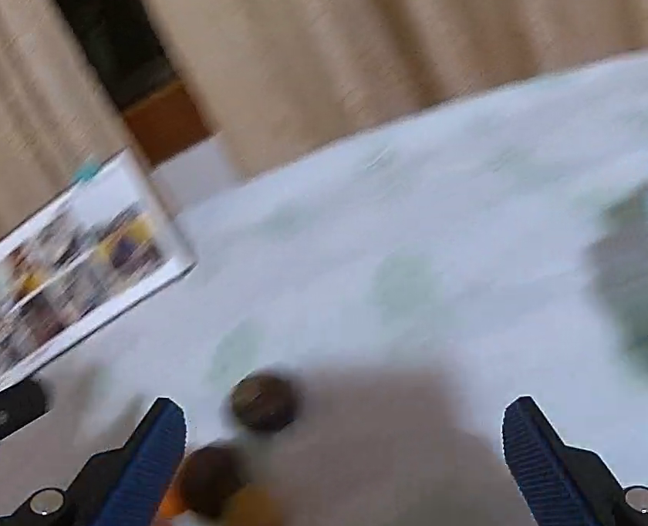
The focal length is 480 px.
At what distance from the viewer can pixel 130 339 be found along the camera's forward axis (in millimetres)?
414

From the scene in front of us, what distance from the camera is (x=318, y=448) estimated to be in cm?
22.5

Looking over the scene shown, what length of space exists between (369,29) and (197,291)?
0.514 meters

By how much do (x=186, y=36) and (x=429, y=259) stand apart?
53.0 centimetres

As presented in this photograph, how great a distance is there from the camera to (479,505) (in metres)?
0.163

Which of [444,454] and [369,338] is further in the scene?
[369,338]

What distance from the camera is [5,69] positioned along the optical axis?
0.603 meters

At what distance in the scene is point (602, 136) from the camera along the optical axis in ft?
1.121

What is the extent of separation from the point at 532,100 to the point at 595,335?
1.107 ft

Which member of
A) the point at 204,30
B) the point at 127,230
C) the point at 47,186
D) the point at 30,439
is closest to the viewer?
the point at 30,439

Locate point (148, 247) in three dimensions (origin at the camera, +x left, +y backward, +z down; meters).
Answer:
(0.182, -0.468, -0.016)

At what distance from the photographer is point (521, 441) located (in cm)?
9.6

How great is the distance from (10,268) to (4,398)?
34.5 centimetres

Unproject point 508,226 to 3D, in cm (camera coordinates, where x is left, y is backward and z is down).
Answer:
(-12.4, -30.3, -2.5)

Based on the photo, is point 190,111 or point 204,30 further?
point 190,111

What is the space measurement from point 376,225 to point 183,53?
0.444 metres

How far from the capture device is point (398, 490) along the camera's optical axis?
0.185m

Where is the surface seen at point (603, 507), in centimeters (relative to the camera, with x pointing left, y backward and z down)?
(-4.9, -6.5, 4.3)

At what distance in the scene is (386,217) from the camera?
0.384 meters

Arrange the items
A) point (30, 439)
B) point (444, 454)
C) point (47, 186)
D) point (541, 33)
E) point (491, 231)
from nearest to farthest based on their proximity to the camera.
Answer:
1. point (444, 454)
2. point (491, 231)
3. point (30, 439)
4. point (541, 33)
5. point (47, 186)

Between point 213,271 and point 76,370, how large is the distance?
17.2cm

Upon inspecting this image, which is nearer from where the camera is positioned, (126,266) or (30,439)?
(30,439)

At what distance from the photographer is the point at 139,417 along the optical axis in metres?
0.310
